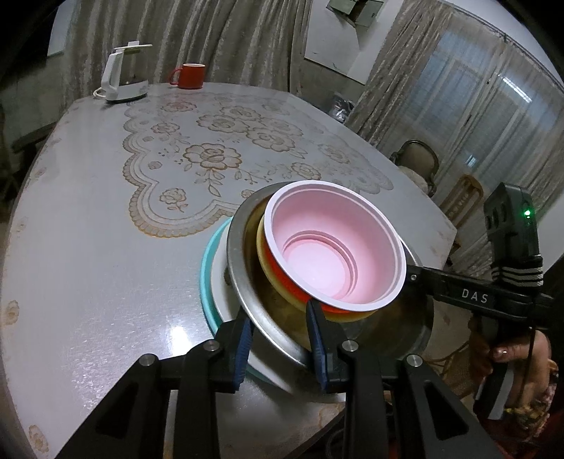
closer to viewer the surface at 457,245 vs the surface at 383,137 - The surface at 457,245.
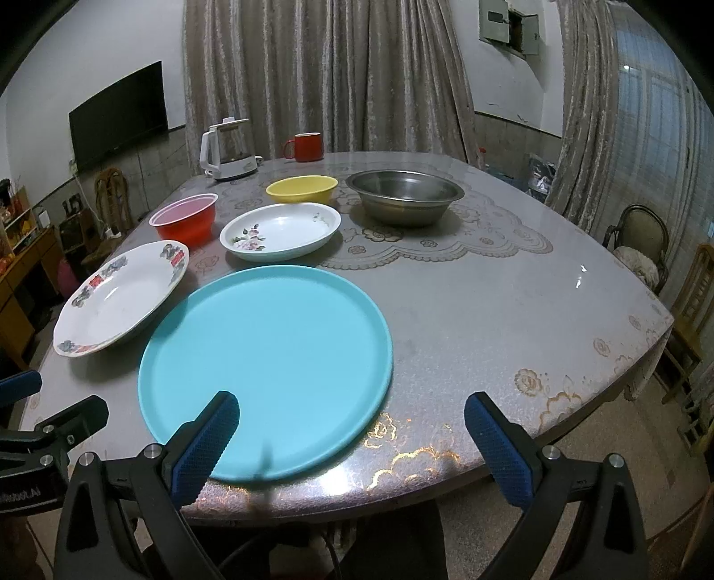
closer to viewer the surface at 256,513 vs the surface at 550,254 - The surface at 256,513.
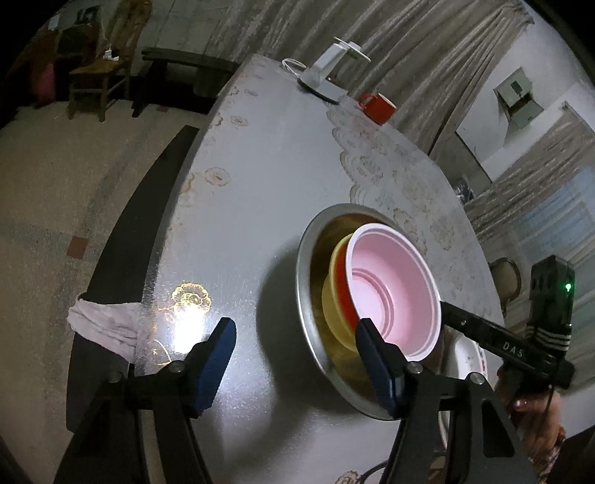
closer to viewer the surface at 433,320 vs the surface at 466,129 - The surface at 433,320.
